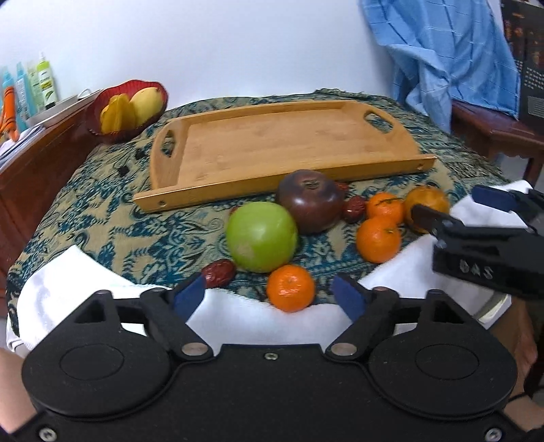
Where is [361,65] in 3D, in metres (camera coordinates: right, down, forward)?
(0.313, -0.513, 0.726)

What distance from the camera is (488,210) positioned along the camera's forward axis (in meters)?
0.224

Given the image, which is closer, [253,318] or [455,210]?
[253,318]

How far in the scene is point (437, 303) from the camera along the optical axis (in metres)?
0.078

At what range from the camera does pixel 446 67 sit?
58.7 centimetres

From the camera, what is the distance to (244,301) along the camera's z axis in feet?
0.594

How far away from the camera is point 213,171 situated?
305 millimetres

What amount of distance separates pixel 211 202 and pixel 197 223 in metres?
0.033

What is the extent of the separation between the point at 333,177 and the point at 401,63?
71.9cm

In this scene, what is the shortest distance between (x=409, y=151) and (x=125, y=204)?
1.259 feet

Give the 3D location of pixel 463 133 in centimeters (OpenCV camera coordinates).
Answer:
(57.3, -24.0, 56.4)

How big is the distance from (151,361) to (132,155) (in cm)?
41.6

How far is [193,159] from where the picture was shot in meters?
0.333

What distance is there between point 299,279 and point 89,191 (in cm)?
34.2

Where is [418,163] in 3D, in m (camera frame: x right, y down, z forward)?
(0.194, -0.066, 0.288)

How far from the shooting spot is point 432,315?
2.82 inches

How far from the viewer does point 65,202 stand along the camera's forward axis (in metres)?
0.315

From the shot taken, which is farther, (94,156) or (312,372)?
(94,156)

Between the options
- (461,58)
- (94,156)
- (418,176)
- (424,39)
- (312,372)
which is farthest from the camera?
(461,58)

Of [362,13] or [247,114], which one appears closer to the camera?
[247,114]

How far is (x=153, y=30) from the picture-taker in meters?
0.549

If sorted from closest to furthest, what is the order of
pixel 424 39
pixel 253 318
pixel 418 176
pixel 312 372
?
1. pixel 312 372
2. pixel 253 318
3. pixel 418 176
4. pixel 424 39

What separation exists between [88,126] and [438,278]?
2.198ft
